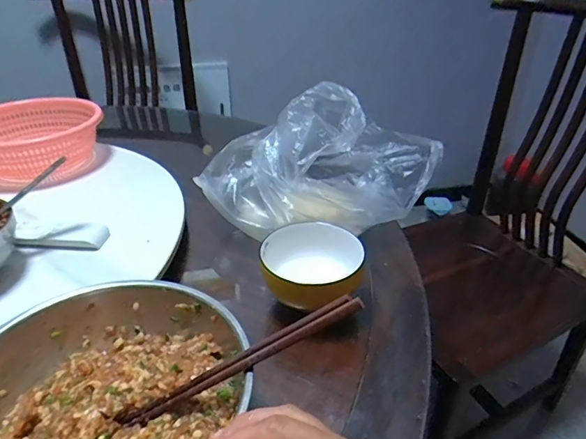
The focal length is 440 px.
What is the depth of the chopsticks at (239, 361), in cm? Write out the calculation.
Edge pixels: (121, 424), (360, 299)
Real size ≈ 20.4 cm
Apparent size = √((360 - 121)² + (424 - 299)²) = 270 px
Depth = focal length × real size / apparent size = 440 × 20.4 / 270 = 33.2 cm
